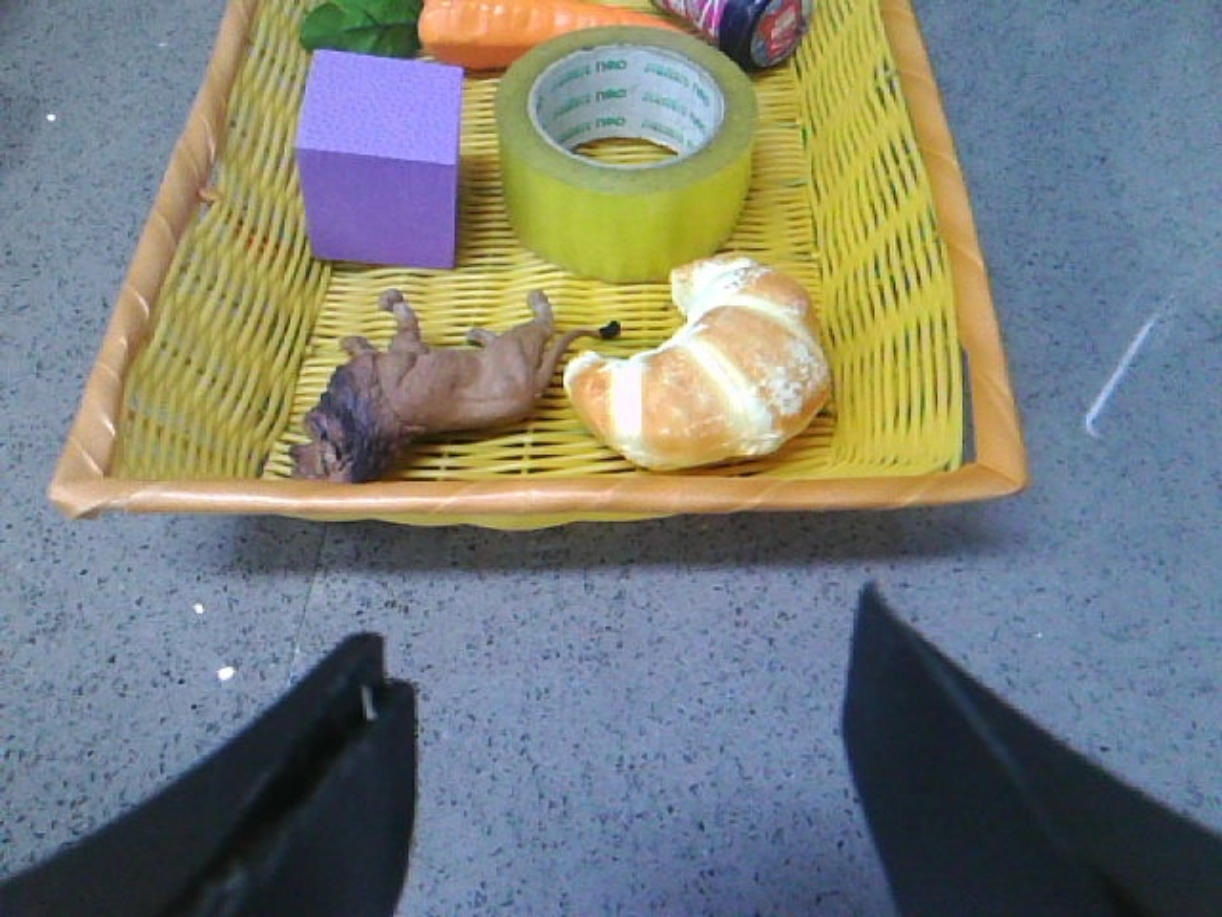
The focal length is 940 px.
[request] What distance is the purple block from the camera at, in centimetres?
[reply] 36.3 cm.
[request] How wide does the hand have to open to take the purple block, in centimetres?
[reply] 5.9 cm.
